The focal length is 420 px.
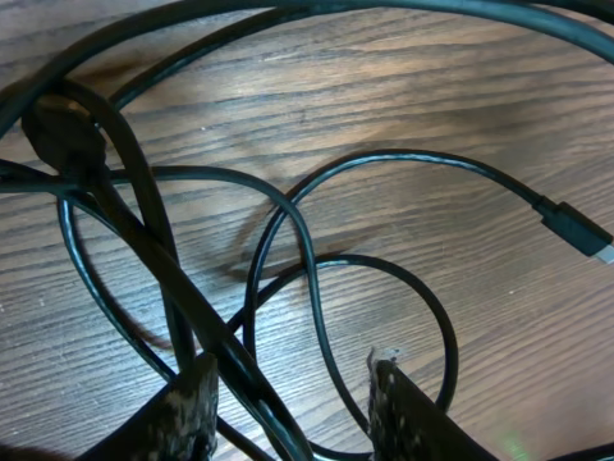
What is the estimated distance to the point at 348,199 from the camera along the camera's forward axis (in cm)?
17.8

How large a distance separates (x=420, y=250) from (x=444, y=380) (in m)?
0.090

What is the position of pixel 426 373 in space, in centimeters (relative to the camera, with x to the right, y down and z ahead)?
(6.9, 8.3, 24.1)

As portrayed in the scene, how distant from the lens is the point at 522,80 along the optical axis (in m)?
0.185

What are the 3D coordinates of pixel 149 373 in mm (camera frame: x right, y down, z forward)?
(-68, 62, 177)

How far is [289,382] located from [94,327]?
96 mm

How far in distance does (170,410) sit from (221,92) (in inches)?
4.33

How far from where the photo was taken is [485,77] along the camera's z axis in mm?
178

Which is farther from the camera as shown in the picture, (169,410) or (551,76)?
(551,76)

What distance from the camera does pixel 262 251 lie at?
0.560ft

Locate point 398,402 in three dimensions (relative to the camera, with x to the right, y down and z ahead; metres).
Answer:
(0.016, 0.030, 0.072)

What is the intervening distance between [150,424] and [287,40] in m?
0.128

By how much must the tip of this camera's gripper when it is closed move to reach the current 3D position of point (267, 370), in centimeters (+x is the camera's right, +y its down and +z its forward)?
(-1.6, 3.4, 10.5)

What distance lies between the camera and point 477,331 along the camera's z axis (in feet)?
0.791

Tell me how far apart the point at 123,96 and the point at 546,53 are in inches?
6.95

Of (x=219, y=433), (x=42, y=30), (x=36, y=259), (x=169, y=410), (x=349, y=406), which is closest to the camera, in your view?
(x=169, y=410)

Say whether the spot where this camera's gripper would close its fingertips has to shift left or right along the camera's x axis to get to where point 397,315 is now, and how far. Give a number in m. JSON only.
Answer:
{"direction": "right", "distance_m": 0.049}

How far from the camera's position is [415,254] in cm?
20.3

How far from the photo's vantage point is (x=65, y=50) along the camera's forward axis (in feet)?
0.398

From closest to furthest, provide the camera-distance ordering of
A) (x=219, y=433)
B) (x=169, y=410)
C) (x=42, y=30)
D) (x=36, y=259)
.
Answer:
1. (x=169, y=410)
2. (x=42, y=30)
3. (x=36, y=259)
4. (x=219, y=433)

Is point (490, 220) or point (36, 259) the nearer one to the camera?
point (36, 259)

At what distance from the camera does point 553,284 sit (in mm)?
249

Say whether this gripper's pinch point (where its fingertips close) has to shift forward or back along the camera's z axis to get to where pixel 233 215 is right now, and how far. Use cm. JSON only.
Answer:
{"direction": "forward", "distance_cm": 6.8}

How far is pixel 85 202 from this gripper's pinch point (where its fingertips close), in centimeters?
9.2

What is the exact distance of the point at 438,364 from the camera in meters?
0.241

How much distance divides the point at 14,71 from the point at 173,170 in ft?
0.177

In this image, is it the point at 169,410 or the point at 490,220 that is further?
the point at 490,220
